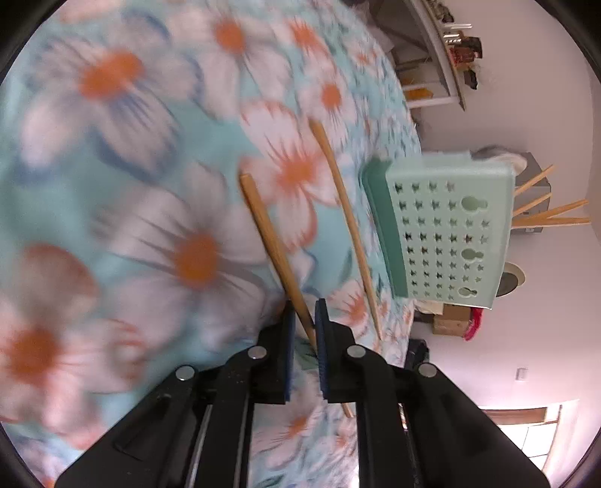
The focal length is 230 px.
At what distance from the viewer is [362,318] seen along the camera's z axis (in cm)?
17.6

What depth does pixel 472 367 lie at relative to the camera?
1.278m

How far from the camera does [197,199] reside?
7.0 centimetres

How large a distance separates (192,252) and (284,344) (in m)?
0.048

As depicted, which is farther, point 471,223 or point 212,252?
point 471,223

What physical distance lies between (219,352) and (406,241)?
214 millimetres

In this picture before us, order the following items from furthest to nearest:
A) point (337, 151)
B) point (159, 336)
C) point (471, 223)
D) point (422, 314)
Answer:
point (422, 314) > point (471, 223) > point (337, 151) > point (159, 336)

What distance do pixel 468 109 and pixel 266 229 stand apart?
2.460 meters

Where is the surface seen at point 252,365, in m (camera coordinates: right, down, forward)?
(-0.016, 0.038, 0.070)

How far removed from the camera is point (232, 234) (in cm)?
8.3

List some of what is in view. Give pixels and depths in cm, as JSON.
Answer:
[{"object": "wooden chopstick", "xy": [272, 248], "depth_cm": 9.7}]

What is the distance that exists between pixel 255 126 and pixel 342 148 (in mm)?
72

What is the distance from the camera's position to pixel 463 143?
1.712 metres

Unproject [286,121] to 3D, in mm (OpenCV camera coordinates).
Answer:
(-7, -63, 97)

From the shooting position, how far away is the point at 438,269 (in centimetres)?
22.8

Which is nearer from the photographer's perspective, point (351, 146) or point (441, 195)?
point (351, 146)

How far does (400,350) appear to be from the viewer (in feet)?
1.076

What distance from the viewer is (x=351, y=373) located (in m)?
0.072
